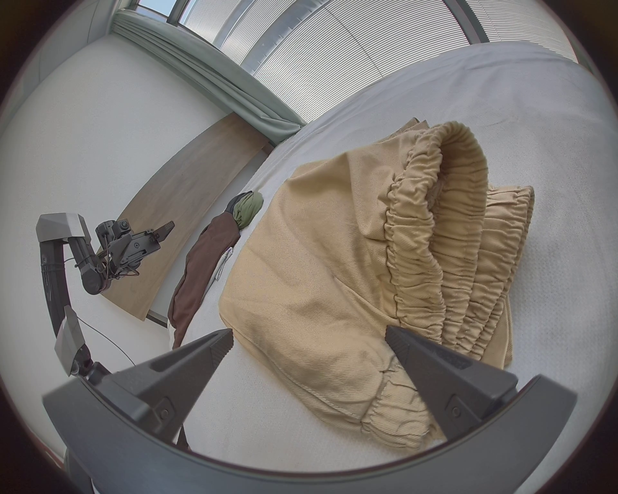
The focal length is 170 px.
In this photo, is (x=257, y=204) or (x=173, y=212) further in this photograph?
(x=173, y=212)

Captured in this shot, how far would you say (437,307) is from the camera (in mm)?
68

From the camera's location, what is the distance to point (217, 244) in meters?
0.419

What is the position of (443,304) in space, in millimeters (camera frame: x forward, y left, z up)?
(67, -68, -29)

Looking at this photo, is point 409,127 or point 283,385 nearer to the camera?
point 283,385

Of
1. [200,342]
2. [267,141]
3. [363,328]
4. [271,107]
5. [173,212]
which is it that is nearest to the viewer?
[200,342]

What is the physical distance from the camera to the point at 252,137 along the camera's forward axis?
3.665 ft

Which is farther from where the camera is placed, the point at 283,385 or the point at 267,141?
the point at 267,141

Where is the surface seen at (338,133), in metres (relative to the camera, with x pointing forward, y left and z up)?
(0.350, -0.073, 0.273)

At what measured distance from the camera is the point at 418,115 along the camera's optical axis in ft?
0.562

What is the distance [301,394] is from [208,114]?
1539 millimetres

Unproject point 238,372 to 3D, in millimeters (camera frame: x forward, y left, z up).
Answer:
(140, 72, -129)

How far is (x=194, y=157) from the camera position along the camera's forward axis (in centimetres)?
83.6

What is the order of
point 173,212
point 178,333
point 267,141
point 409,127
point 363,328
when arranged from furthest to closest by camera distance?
point 267,141
point 173,212
point 178,333
point 409,127
point 363,328

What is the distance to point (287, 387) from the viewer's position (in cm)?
10.0

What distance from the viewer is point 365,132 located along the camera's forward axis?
25.4cm

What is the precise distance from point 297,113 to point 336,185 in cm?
126.7

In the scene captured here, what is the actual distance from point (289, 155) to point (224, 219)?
33.4 centimetres

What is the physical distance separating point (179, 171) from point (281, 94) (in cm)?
85.3

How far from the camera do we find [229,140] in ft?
3.274

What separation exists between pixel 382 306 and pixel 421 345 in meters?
0.035

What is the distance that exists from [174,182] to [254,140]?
0.682 meters

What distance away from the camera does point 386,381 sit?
6.7cm
